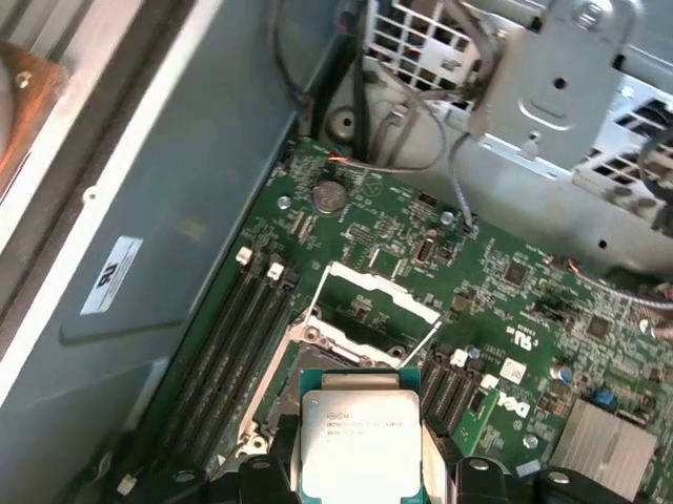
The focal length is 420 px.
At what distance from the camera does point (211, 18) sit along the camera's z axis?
11.3cm

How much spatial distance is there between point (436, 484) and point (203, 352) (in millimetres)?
165

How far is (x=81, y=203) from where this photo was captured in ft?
0.350

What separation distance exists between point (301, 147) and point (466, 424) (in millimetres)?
195

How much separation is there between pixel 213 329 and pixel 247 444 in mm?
70

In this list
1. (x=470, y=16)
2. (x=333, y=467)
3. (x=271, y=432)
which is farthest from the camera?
(x=271, y=432)

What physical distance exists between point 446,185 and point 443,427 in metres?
0.174

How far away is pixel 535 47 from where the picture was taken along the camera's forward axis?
0.180 metres

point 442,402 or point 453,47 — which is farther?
point 442,402

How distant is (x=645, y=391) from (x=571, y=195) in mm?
127

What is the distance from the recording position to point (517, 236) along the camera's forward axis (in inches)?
10.06

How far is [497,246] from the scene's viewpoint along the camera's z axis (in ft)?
0.836

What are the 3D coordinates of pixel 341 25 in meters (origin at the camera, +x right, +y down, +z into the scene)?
(0.002, -0.122, 0.217)

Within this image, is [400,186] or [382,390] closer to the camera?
[382,390]

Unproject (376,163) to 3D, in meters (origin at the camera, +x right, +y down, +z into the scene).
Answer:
(0.027, -0.063, 0.278)

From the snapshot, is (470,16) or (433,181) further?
(433,181)

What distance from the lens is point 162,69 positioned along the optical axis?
0.110 m

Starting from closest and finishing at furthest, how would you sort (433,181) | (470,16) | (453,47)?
(470,16) < (453,47) < (433,181)

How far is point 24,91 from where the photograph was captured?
0.908ft

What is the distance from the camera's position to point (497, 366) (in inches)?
9.76

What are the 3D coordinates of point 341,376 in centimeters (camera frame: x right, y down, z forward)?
(0.2, 4.4, 15.2)

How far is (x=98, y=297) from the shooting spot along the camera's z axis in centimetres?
14.5
